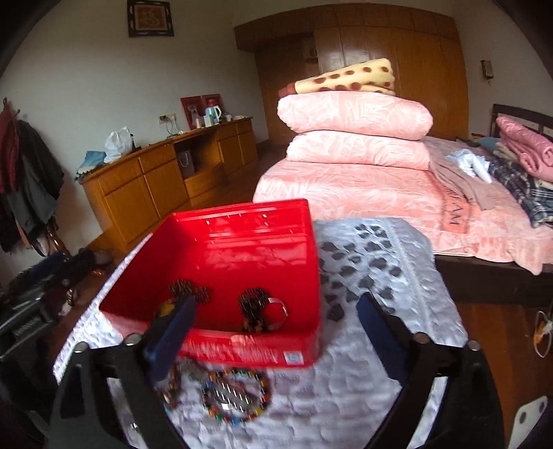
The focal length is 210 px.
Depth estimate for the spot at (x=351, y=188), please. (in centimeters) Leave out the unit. 65.5
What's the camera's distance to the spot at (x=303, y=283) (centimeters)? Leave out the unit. 26.4
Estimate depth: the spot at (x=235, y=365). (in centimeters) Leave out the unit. 17.6
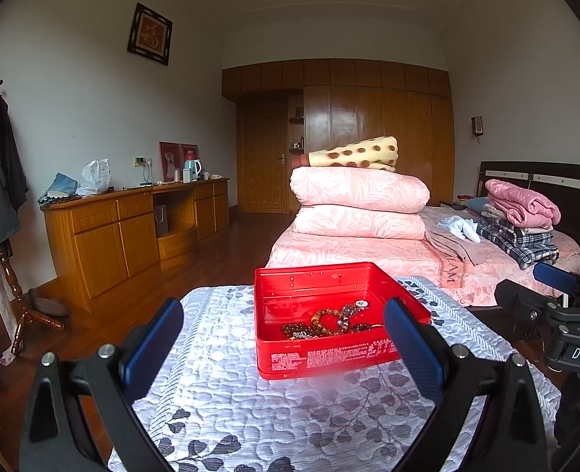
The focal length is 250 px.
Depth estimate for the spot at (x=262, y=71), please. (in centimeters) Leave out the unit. 317.7
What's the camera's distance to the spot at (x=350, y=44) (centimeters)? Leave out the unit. 280.3
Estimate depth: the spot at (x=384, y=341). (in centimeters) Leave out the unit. 28.2
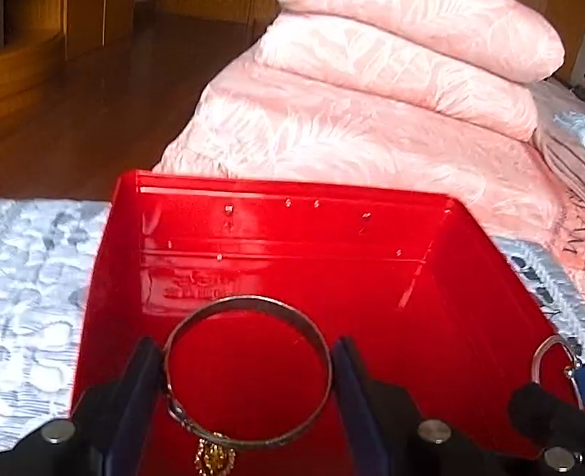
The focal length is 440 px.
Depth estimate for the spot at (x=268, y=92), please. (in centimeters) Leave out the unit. 76.3
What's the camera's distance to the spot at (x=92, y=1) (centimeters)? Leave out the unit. 192.1
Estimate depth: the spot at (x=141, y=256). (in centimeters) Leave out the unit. 28.9
